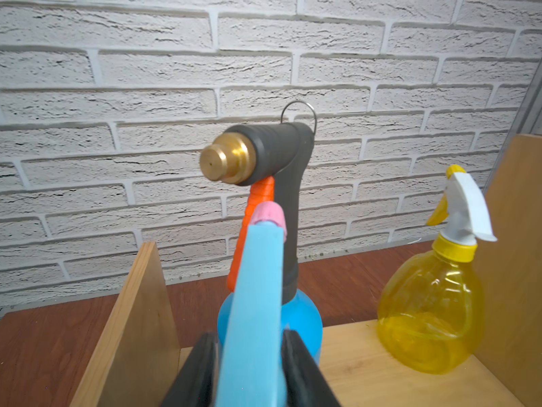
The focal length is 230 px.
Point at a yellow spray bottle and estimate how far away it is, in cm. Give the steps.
Position in the image: (430, 311)
Opposite edges: (406, 364), (487, 210)
Span in the image = sqrt((487 - 406)^2 + (364 - 210)^2) = 174 px
True span: about 17.2 cm
Distance from the camera = focal length * true span / span in the image = 230 * 17.2 / 174 = 22.7 cm
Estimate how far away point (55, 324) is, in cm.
40.2
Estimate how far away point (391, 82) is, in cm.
44.6
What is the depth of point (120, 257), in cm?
47.1
